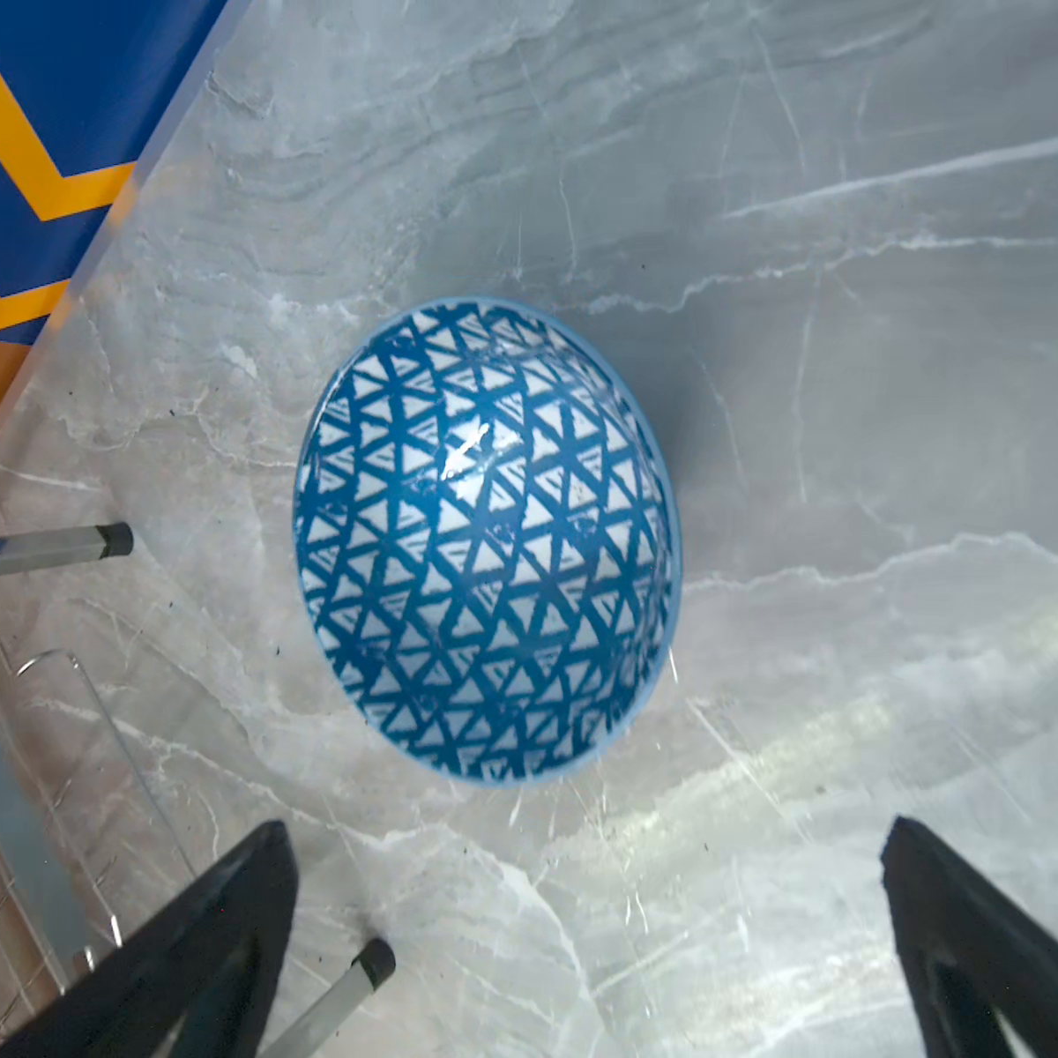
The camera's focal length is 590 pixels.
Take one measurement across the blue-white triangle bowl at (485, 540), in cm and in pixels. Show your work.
Physical size ≈ 11.5 cm
Edges: (410, 311), (563, 768)
Size in the image = √((563 - 410)² + (768 - 311)²) = 482 px
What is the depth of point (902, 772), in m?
0.17
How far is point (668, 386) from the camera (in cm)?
18.5
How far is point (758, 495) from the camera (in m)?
0.18
